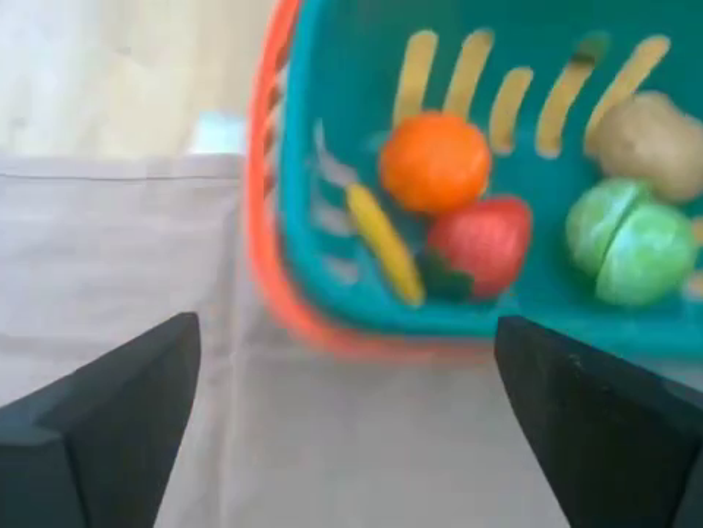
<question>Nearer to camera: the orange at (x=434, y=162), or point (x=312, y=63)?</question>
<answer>Closer: point (x=312, y=63)</answer>
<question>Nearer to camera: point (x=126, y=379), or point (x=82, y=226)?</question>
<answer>Closer: point (x=126, y=379)</answer>
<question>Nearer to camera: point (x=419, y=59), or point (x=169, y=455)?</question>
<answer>Closer: point (x=169, y=455)</answer>
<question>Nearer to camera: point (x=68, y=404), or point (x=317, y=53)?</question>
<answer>Closer: point (x=68, y=404)</answer>
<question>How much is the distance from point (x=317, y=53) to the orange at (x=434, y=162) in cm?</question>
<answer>~6.8 cm</answer>
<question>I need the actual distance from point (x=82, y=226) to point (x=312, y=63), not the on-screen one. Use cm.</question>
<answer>Roughly 14.1 cm.</answer>
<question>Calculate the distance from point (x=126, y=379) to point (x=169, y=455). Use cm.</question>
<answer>About 2.3 cm, straight-line.</answer>
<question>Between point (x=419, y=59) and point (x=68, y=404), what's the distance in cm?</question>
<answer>Estimated: 21.7 cm.</answer>
